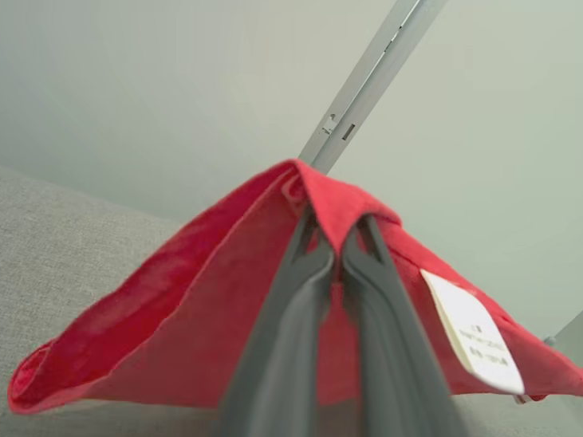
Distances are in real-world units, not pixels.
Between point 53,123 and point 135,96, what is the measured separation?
13.3 cm

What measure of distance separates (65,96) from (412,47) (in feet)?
1.864

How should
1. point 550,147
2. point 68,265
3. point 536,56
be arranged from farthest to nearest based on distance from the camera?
point 550,147
point 536,56
point 68,265

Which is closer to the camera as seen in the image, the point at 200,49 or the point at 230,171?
the point at 200,49

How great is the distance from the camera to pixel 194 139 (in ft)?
2.187

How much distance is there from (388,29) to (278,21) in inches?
7.33

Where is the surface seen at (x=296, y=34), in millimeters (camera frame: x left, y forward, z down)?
(-7, 596, -293)

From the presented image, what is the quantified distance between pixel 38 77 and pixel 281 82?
1.185 feet

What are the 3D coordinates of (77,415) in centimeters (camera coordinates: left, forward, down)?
(12.1, 23.5, 11.2)

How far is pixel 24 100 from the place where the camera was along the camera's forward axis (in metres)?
0.588

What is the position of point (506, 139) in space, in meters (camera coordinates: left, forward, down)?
(-0.454, 0.778, -0.165)

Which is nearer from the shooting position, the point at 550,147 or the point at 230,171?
the point at 230,171

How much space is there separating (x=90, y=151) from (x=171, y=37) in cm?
23.3

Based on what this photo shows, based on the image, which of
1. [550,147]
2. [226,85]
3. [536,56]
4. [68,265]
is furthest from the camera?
[550,147]

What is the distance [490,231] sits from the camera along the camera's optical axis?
3.001 ft

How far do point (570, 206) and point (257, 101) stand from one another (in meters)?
0.815

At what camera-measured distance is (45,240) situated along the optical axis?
322mm

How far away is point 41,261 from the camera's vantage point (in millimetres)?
304

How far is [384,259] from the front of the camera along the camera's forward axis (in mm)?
80

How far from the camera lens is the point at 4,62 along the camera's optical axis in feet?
1.820

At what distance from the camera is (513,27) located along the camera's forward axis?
649 millimetres

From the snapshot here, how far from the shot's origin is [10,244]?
30.2 centimetres
